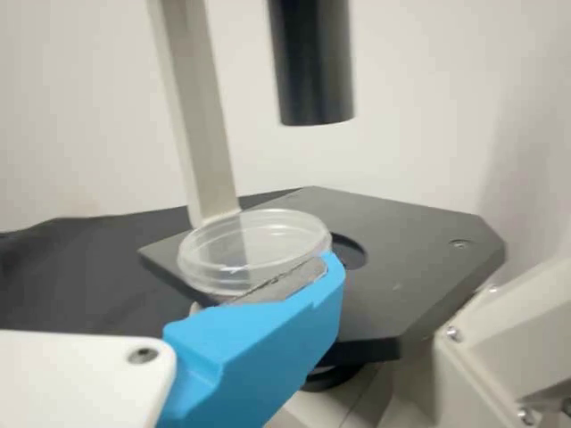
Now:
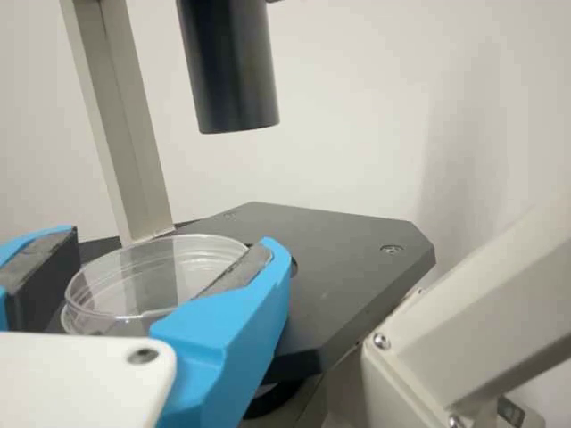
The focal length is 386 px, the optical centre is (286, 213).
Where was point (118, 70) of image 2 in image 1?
[196, 66]
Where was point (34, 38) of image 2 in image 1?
[95, 32]
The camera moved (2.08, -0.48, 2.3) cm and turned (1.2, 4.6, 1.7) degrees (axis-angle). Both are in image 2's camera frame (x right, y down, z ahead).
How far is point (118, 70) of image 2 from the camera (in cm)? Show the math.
Same point in image 1: (196, 66)
Lens distortion: small
Corrected for the turn = (196, 66) rotated by (-1.2, -4.6, -1.7) degrees = (159, 75)
Shift in x = 159 − 118 = 41 px
Pixels from centre = 159 − 286 = -127 px
Depth = (focal length × move right − pixels from centre × move ahead) ÷ shift = (386 × 2.08 − (-127) × 2.3) ÷ 41 = (802.88 − (-292.1)) ÷ 41 = 1094.98 ÷ 41 = 26.7 cm
